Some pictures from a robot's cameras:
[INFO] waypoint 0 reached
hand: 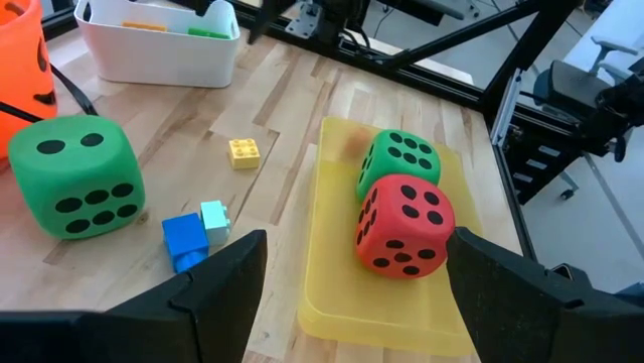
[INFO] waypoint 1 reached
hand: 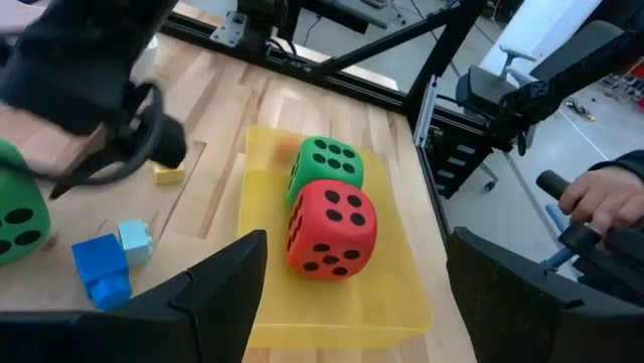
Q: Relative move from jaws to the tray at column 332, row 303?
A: 0.3 cm left, then 18.4 cm down, then 19.0 cm forward
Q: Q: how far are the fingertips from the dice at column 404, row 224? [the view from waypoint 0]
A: 19.9 cm
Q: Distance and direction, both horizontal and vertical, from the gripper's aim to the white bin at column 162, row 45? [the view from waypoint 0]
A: 22.5 cm left, then 8.2 cm up
